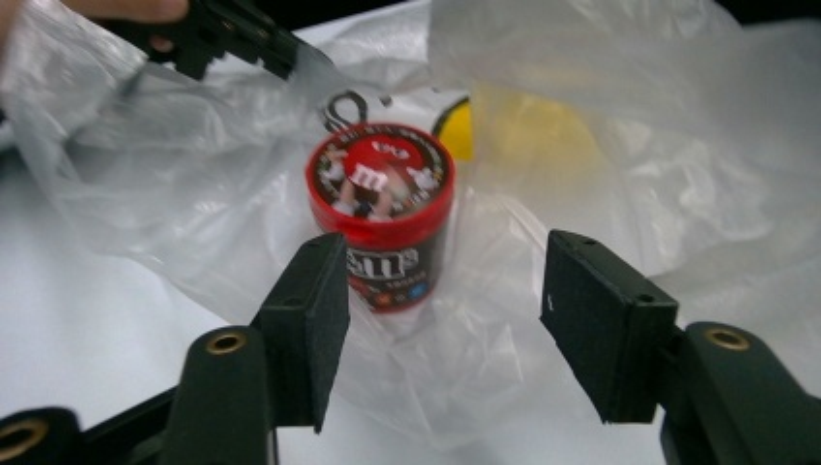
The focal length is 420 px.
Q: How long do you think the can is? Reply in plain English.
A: The maximum extent of the can is roughly 9 centimeters.
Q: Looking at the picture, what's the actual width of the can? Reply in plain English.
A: To fit around the can, the fingers should spread 6 centimeters.
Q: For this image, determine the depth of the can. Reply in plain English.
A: Measured from the camera, the can is 18 centimeters away.
